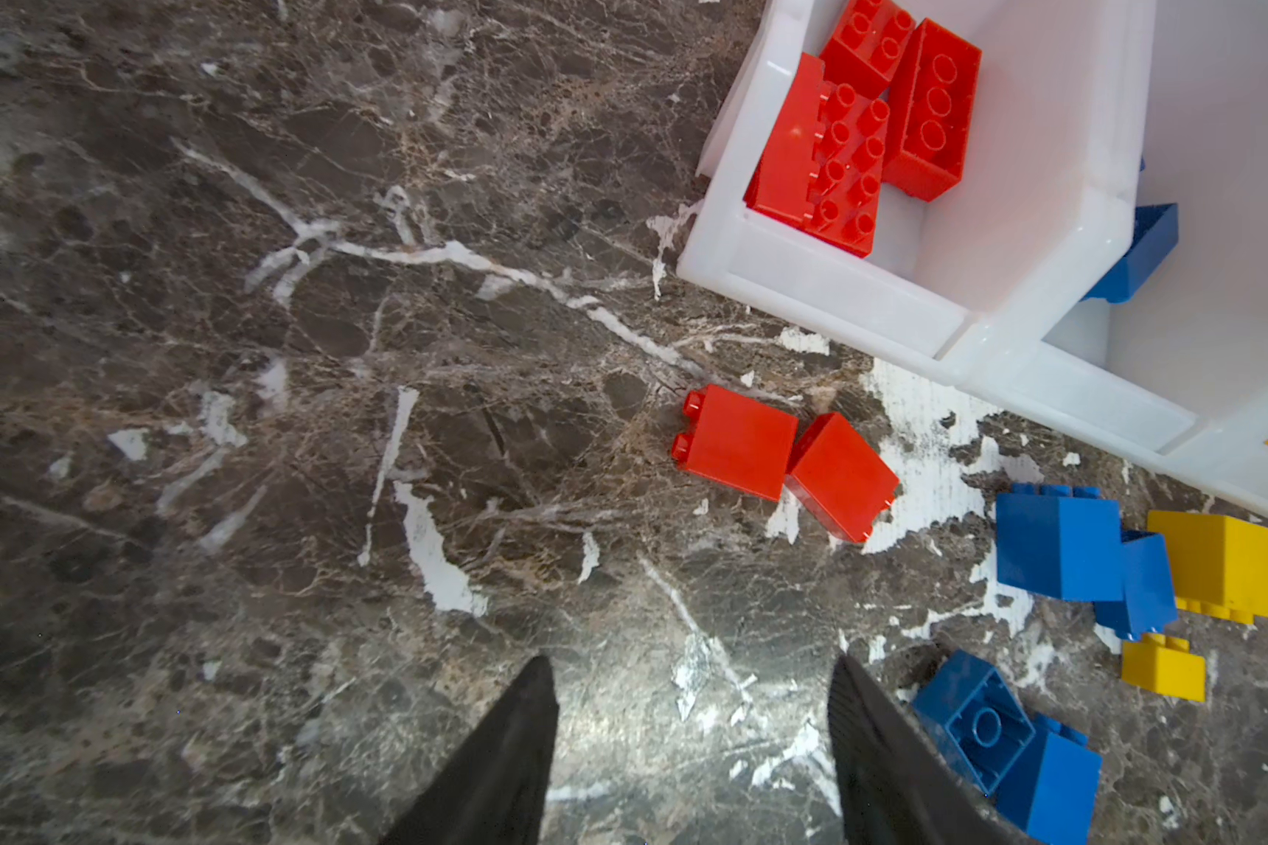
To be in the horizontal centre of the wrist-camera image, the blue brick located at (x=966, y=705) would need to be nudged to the left.
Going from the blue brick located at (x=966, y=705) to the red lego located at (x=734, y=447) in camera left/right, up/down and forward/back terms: 3.7in left, 3.8in up and 0.5in back.
